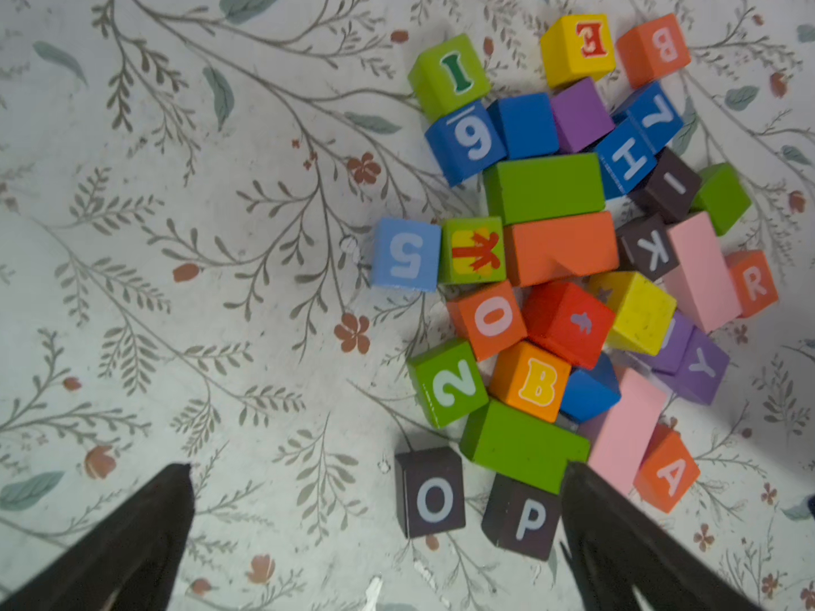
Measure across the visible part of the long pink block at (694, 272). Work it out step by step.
True size ≈ 5.9 cm
Endpoints: (678, 223), (714, 330)
Size in pixels = √((714 - 678)² + (330 - 223)²) = 113 px
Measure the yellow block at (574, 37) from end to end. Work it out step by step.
True size ≈ 3.2 cm
Endpoints: (571, 15), (582, 78)
Size in pixels = √((582 - 571)² + (78 - 15)²) = 64 px
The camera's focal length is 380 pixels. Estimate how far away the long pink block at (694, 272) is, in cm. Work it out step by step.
Depth = focal length × true size / size in pixels = 380 × 5.9 / 113 = 19.8 cm
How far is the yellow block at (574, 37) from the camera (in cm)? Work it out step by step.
Depth = focal length × true size / size in pixels = 380 × 3.2 / 64 = 19.0 cm
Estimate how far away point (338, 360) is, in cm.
18.1
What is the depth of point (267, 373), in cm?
17.3
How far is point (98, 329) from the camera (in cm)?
15.8
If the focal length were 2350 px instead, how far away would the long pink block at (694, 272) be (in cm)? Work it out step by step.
Depth = focal length × true size / size in pixels = 2350 × 5.9 / 113 = 122.7 cm
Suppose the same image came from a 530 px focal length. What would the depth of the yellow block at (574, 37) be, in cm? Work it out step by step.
Depth = focal length × true size / size in pixels = 530 × 3.2 / 64 = 26.5 cm
